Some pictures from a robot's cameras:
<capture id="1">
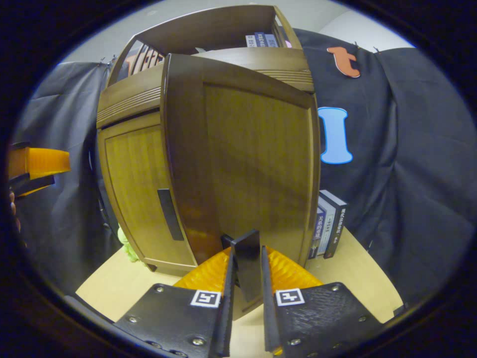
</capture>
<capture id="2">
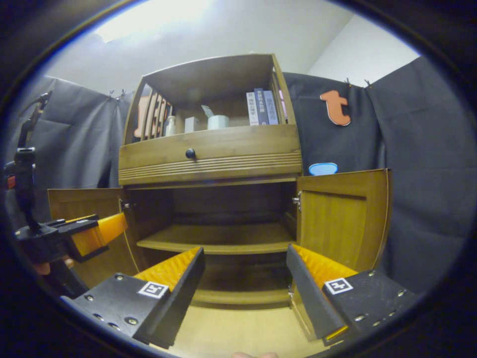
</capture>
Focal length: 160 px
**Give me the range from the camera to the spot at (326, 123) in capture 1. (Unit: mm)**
Approximately 682 mm

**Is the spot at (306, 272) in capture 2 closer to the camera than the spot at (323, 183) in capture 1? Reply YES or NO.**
YES

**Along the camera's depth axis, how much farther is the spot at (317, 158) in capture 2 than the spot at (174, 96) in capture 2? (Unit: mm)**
Approximately 144 mm

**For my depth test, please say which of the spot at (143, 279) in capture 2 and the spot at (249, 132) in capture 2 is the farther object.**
The spot at (249, 132) in capture 2

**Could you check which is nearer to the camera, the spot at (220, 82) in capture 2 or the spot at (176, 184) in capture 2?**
The spot at (176, 184) in capture 2

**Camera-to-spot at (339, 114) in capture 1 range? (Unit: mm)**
Approximately 653 mm

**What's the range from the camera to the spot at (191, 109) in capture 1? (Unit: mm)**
Approximately 117 mm

